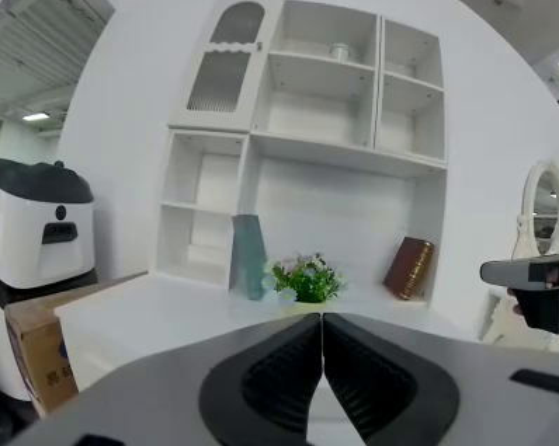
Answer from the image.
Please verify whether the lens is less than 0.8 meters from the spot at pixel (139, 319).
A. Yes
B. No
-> A.
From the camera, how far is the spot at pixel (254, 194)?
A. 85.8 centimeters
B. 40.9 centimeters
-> A.
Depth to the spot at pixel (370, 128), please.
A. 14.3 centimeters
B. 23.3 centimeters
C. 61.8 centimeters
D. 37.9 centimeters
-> C.
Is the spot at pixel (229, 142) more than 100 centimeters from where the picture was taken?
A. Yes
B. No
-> B.
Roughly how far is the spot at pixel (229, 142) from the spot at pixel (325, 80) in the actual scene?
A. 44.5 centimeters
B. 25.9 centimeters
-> A.
